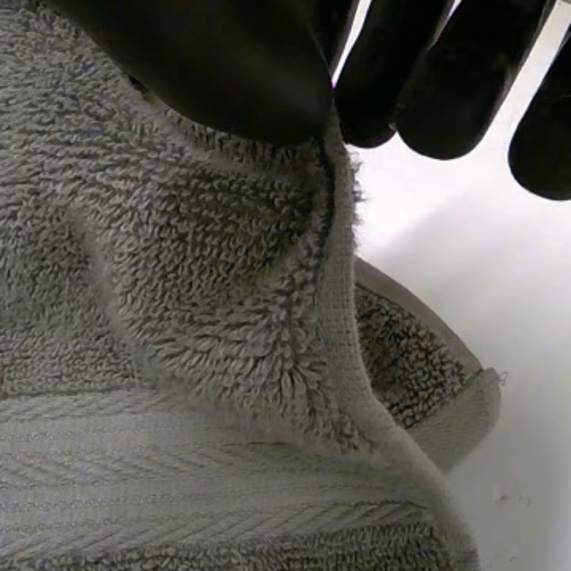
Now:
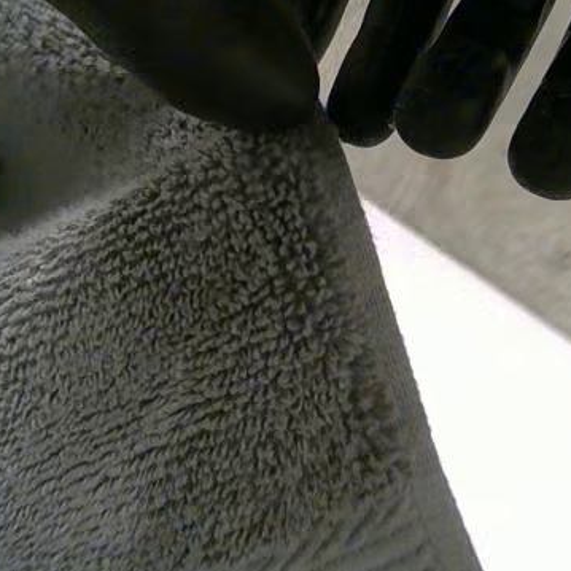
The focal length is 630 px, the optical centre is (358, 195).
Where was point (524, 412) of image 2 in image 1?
out of view
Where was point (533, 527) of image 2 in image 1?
out of view
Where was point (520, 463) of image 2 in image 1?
out of view
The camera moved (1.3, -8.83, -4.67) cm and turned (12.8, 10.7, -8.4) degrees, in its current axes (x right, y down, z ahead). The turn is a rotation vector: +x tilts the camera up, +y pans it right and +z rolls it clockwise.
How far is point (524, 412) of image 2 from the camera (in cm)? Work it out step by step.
Match in image 1: out of view, so can't triangulate
Depth ≈ 50.1 cm
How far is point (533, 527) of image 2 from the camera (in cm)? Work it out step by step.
Match in image 1: out of view, so can't triangulate
Depth ≈ 37.5 cm
